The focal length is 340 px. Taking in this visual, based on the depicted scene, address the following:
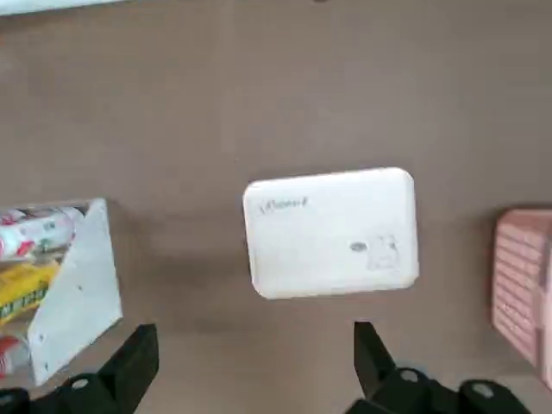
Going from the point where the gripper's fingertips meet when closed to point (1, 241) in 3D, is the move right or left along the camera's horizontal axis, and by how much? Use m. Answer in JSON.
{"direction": "left", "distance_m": 0.376}

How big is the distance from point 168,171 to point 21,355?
0.353 m

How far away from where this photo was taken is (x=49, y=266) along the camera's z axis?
518 mm

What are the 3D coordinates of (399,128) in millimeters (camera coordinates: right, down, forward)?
(219, -142, 594)

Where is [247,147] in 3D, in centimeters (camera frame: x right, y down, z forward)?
(-5.5, -11.1, 61.3)

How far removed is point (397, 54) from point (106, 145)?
0.554 meters

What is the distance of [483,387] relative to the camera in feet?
0.287

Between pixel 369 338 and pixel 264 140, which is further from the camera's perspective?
pixel 264 140

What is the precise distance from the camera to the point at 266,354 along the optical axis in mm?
655

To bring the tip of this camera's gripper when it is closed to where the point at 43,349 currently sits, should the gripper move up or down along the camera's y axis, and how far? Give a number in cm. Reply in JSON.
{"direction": "down", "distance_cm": 14.2}

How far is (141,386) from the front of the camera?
13.3cm

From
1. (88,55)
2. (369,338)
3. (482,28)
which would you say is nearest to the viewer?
(369,338)

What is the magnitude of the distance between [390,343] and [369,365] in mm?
597

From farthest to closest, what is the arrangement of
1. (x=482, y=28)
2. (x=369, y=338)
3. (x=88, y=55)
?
(x=88, y=55) → (x=482, y=28) → (x=369, y=338)

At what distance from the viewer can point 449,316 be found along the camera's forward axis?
627 mm

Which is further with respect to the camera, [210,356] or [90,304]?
[210,356]

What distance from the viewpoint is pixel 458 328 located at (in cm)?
62.8

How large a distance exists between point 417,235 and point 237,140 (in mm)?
375

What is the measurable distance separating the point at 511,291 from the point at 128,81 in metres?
0.759

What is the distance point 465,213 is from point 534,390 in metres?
0.369

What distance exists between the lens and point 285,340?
0.650m

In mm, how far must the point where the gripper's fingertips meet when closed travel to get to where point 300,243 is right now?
473

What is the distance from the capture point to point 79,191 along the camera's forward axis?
0.639 meters

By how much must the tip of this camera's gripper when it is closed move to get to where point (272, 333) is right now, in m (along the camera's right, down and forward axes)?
(-0.001, 0.189, 0.494)

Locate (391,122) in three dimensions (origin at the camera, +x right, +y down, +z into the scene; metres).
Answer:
(0.203, -0.154, 0.593)

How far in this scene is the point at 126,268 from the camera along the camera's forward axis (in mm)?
652

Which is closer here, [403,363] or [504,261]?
[504,261]
